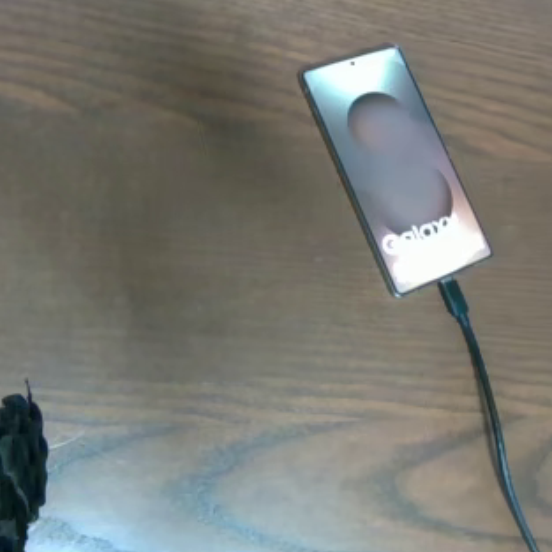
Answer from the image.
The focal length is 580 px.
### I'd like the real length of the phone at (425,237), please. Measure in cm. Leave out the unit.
16.0

